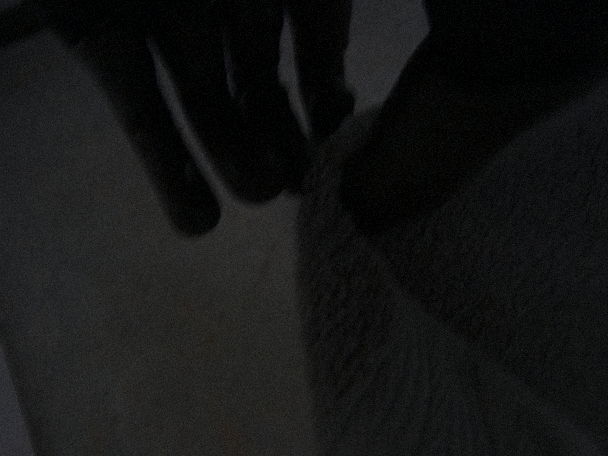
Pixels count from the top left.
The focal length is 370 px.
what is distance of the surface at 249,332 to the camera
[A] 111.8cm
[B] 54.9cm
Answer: [B]
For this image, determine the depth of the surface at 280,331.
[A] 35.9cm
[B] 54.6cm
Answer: [B]
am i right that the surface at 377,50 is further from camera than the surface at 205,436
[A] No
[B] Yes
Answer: [B]
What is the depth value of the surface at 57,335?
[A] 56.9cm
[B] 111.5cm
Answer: [A]
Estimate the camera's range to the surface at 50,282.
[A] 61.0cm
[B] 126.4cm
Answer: [A]
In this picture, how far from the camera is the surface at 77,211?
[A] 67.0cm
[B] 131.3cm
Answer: [A]
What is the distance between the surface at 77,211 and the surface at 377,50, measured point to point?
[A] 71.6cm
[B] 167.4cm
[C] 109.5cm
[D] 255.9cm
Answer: [A]
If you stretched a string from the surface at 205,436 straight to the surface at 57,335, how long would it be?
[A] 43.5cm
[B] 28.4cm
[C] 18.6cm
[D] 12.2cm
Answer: [B]
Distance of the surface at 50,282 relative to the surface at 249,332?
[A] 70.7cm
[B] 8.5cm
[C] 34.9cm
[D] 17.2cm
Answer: [C]
